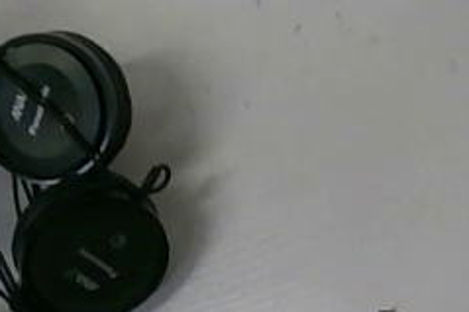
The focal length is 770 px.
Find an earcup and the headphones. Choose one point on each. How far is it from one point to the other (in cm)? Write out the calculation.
Earcup: pixel (91, 246), depth ~ 34.2 cm
Headphones: pixel (48, 97), depth ~ 33.5 cm
Gap across the image ~ 6.7 cm
Depth gap = 34.2 - 33.5 = 0.7 cm
Total distance = sqrt(gap across the image**2 + depth gap**2) = sqrt(6.7**2 + 0.7**2) = 6.7 cm
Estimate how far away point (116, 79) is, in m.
0.33
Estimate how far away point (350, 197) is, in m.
0.34
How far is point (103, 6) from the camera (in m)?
0.41
